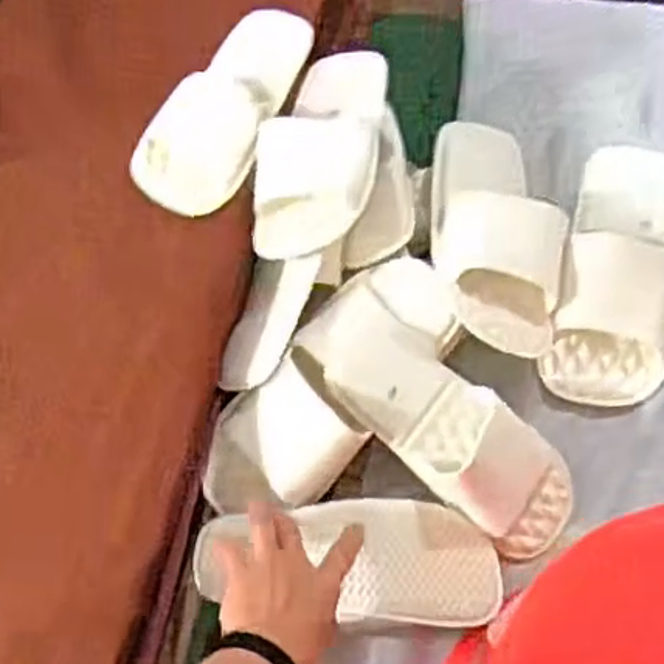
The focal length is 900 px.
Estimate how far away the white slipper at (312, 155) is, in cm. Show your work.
Edge pixels: (332, 55), (307, 256)
Actual span across the view ≈ 17.8 cm
Span in pixels = √((332 - 307)² + (256 - 55)²) = 203 px
Depth = focal length × actual span / span in pixels = 900 × 17.8 / 203 = 78.9 cm
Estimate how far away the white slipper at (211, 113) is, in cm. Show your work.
Edge pixels: (290, 12), (159, 207)
Actual span across the view ≈ 21.2 cm
Span in pixels = √((290 - 159)² + (207 - 12)²) = 235 px
Depth = focal length × actual span / span in pixels = 900 × 21.2 / 235 = 81.2 cm
